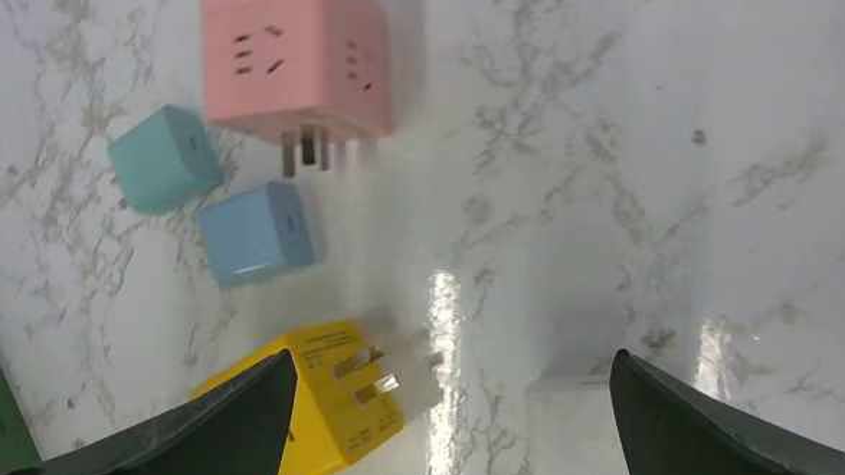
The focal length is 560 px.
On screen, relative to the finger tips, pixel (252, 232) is higher.
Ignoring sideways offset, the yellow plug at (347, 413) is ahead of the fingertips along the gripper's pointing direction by 3.1 centimetres.
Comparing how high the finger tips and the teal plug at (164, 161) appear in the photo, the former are lower.
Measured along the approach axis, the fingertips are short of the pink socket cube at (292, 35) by 13.3 centimetres.
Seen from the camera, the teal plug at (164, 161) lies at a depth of 27.5 centimetres.
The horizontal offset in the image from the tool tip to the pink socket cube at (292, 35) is 6.1 centimetres to the left.
